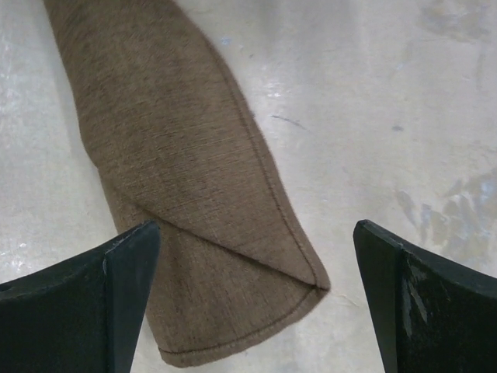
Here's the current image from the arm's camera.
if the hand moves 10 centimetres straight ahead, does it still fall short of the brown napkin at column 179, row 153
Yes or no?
No
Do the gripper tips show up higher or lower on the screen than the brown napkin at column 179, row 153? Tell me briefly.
The gripper tips are lower in the 2D image.
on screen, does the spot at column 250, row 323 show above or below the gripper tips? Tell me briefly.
In the picture, the spot at column 250, row 323 is below the gripper tips.
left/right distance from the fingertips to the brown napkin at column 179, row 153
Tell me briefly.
Approximately 4 centimetres to the left.
